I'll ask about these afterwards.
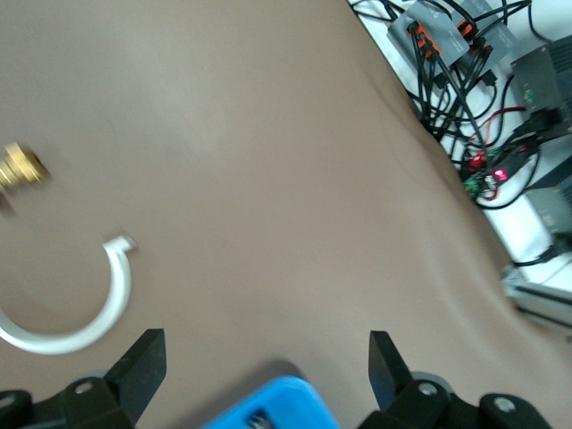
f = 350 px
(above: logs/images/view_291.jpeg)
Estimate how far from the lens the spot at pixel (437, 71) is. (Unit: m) 0.478 m
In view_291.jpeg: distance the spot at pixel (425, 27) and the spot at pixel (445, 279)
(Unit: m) 0.347 m
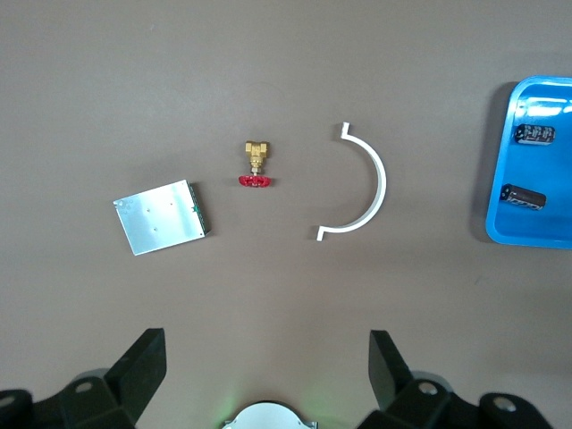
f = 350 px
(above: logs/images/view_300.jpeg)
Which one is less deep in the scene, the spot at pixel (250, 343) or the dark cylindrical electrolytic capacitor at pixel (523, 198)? the dark cylindrical electrolytic capacitor at pixel (523, 198)
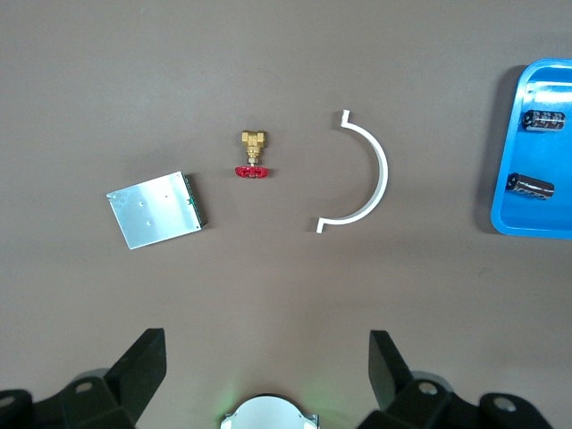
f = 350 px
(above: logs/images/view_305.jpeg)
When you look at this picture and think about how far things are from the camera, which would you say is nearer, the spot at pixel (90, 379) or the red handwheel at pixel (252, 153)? the spot at pixel (90, 379)
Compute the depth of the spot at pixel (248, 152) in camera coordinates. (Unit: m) 0.541 m
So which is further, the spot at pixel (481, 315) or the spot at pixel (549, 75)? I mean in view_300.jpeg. the spot at pixel (481, 315)
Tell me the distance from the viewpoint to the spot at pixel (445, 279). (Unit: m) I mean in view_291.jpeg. 0.492 m
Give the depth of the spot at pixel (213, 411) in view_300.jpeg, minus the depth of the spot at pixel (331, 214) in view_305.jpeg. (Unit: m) 0.102 m
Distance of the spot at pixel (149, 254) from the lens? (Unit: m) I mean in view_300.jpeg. 0.626 m
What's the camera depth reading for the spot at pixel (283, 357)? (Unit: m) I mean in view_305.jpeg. 0.654 m
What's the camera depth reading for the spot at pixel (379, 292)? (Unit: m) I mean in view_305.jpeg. 0.616 m
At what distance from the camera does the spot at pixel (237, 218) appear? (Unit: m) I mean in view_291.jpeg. 0.454 m
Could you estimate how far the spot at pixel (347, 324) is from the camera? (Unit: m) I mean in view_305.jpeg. 0.633 m
